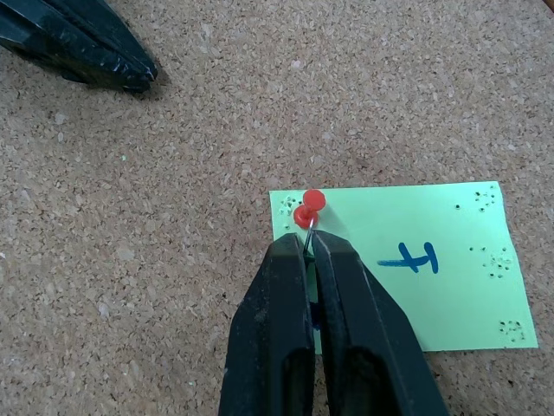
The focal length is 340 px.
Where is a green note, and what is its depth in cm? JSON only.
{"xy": [462, 301], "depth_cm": 10.5}
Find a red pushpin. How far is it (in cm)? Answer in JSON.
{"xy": [314, 198], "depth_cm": 9.8}
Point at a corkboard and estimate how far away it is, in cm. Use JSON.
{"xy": [135, 224], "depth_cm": 11.0}
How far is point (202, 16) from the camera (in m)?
0.128
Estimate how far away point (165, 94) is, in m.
0.121
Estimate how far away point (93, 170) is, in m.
0.114
